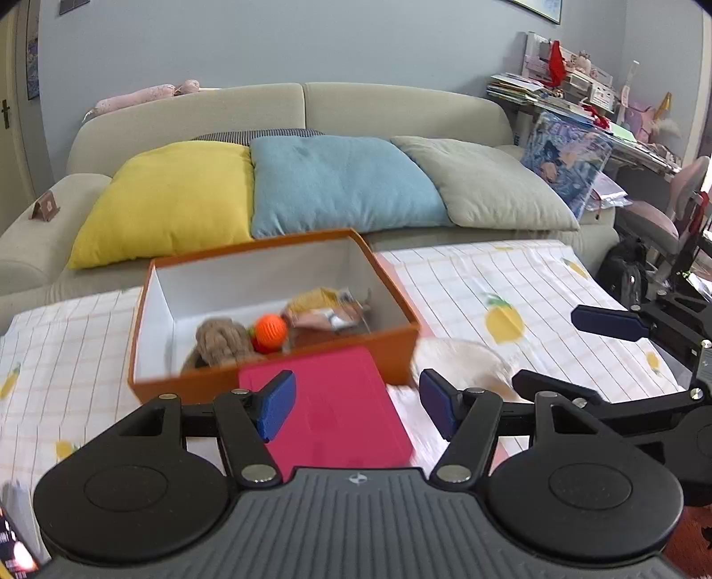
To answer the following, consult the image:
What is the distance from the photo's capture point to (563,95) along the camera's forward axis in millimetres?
1226

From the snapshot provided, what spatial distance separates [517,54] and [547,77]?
0.650 feet

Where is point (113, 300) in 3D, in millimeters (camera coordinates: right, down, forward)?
(-429, 5, 470)

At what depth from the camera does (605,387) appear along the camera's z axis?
397 millimetres

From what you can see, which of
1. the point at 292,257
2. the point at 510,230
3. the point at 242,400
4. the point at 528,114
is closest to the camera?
the point at 242,400

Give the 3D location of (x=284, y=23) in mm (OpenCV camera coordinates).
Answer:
(-286, -1077, 953)

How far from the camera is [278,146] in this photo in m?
0.728

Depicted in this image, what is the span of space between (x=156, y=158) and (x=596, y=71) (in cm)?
212.2

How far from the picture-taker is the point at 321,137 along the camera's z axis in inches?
30.78

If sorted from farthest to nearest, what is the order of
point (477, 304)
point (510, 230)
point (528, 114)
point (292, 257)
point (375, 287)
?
point (528, 114) > point (510, 230) > point (477, 304) > point (292, 257) > point (375, 287)

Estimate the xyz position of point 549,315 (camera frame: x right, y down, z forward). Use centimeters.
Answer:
(34.2, 3.2, 51.9)

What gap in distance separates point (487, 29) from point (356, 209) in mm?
1393

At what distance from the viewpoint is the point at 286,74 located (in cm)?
110.1

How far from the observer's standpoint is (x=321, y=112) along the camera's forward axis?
1080mm

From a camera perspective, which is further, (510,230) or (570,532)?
(510,230)

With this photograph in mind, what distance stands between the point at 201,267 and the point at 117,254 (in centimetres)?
27.3

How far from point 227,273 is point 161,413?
0.383 metres

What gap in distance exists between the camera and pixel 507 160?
87.3cm

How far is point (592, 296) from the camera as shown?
57.6 centimetres

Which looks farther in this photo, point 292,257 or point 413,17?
point 413,17

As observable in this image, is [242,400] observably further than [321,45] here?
No

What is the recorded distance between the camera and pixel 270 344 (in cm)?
37.8

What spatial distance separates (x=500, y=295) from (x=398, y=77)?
3.861 feet
